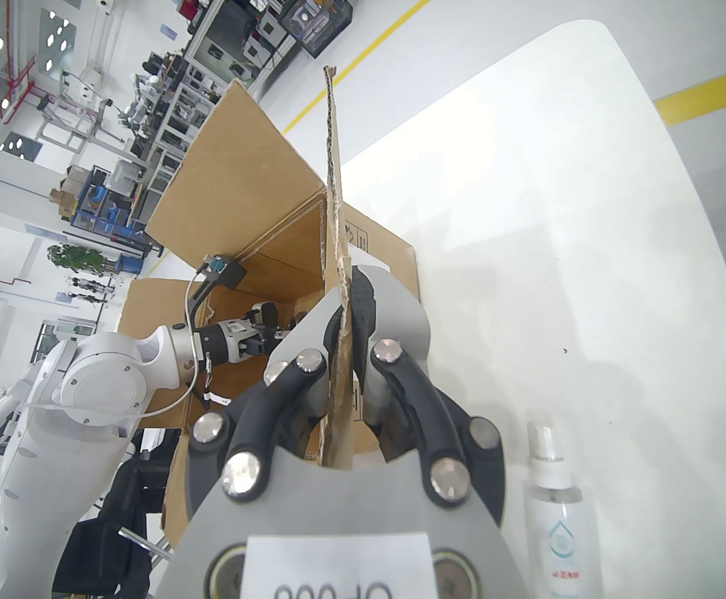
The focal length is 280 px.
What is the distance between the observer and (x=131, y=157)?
390.9cm

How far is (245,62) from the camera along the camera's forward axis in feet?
9.338

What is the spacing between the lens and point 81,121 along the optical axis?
3.955 metres

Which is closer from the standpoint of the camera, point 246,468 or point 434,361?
point 246,468

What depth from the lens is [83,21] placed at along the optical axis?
338.9 centimetres

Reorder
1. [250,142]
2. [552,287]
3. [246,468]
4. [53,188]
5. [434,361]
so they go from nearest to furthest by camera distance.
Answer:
1. [246,468]
2. [250,142]
3. [552,287]
4. [434,361]
5. [53,188]

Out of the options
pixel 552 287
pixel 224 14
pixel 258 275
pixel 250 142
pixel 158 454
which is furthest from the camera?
pixel 224 14

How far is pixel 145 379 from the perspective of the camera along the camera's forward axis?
11.58 inches

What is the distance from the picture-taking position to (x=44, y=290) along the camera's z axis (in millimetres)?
4801

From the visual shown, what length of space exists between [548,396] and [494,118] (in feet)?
1.089

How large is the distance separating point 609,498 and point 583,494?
0.058 ft

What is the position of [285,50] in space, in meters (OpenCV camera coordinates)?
(-0.812, -2.584, 2.617)

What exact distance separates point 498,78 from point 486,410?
41.6 cm

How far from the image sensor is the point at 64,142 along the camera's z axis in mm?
4046

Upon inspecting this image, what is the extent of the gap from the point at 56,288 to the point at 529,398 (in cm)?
791.1

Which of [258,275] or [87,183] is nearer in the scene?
[258,275]

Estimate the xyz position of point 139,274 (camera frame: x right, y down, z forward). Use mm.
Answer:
(-4555, -491, 5241)

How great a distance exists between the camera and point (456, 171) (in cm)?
36.4

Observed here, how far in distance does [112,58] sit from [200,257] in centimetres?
659.1

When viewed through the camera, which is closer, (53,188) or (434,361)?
(434,361)

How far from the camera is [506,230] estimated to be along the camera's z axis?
0.303 m

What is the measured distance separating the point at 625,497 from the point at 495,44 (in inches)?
63.45

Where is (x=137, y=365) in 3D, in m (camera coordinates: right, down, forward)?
(-0.247, 0.073, 0.285)
